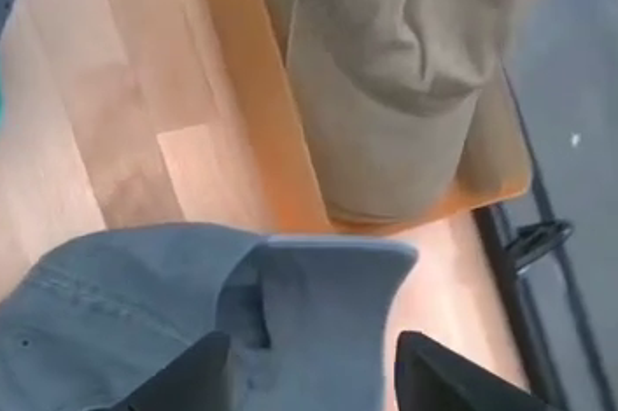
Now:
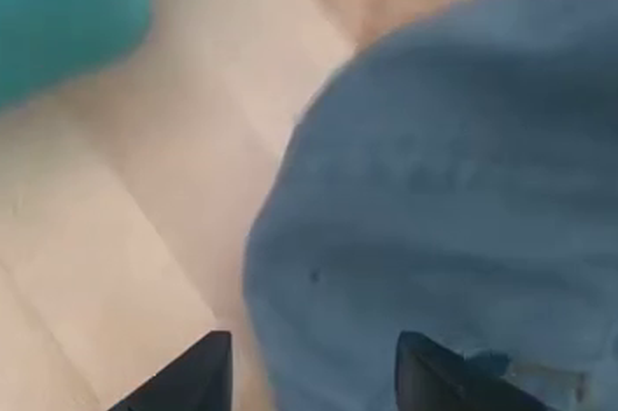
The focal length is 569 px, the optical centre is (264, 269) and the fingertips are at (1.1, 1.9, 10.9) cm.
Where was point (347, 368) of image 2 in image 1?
[29, 406]
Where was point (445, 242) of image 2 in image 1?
[103, 349]
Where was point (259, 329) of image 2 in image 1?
out of view
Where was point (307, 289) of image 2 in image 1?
[19, 349]
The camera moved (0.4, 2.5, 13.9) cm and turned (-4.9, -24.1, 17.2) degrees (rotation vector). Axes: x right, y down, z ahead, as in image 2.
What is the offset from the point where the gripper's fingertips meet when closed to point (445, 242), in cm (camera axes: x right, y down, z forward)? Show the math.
Same point in image 1: (103, 349)
Lens distortion: small
Without the rotation = (103, 349) rotated by (4.9, 24.1, -17.2) degrees = (367, 306)
Disparity in x = 367 - 445 = -78 px
Pixels from centre = 367 - 264 = 103 px
Depth = (focal length · move right - pixels from centre · move ahead) / disparity = (569 · 0.4 - 103 · 13.9) / (-78) = (227.6 - 1431.7) / (-78) = -1204.1 / (-78) = 15.4 cm
Right of the camera = (x - centre x) · depth / focal length = (445 - 264) · 15.4 / 569 = 4.9 cm
Down from the camera = (y - centre y) · depth / focal length = (242 - 269) · 15.4 / 569 = -0.7 cm
From the fingertips = (right, down, depth) - fingertips = (4.9, -0.7, 15.4) - (1.1, 1.9, 10.9) = (3.8, -2.6, 4.5) cm
Between the fingers? no
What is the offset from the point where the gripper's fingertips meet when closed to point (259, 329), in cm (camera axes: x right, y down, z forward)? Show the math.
Same point in image 1: out of view, so can't triangulate
Depth by eye ≈ 17.2 cm
Right of the camera = (x - centre x) · depth / focal length = (259 - 264) · 17.2 / 569 = -0.2 cm
Down from the camera = (y - centre y) · depth / focal length = (329 - 269) · 17.2 / 569 = 1.8 cm
From the fingertips = (right, down, depth) - fingertips = (-0.2, 1.8, 17.2) - (1.1, 1.9, 10.9) = (-1.3, -0.1, 6.3) cm
Between the fingers? no
